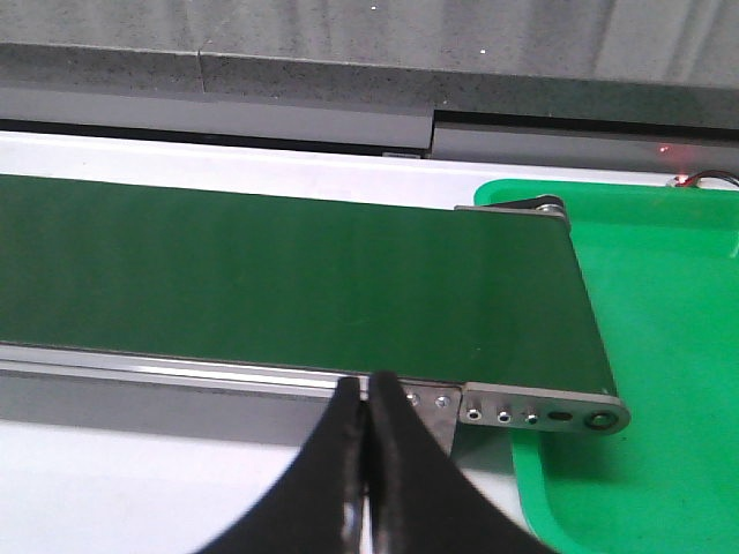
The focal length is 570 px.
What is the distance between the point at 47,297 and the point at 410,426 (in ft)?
0.961

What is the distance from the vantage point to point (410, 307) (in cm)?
32.1

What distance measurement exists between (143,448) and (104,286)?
9.5 cm

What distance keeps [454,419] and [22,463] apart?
0.781 feet

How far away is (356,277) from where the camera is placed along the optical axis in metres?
0.339

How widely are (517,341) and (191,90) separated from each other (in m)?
0.404

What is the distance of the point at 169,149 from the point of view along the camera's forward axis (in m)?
0.580

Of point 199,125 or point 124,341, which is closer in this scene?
point 124,341

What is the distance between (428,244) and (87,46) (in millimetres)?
386

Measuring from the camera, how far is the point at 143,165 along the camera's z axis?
0.555 m

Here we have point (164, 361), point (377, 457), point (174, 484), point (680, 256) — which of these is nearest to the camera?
point (377, 457)

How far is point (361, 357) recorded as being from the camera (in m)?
0.292

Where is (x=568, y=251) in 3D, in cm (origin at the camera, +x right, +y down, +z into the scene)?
(12.9, -0.8, 36.4)

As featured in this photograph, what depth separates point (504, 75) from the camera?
512mm

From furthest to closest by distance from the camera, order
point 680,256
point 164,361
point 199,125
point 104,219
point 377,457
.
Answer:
point 199,125 → point 680,256 → point 104,219 → point 164,361 → point 377,457

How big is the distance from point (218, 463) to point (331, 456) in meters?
0.264

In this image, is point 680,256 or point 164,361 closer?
point 164,361

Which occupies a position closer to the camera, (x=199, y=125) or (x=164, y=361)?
(x=164, y=361)

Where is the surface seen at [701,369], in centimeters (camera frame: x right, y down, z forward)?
(22.0, 7.0, 37.7)

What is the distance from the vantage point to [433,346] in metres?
0.298

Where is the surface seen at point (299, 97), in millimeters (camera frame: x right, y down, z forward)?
(-63, -159, 544)

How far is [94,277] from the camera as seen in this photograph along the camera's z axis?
332mm

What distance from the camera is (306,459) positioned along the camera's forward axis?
0.081 metres
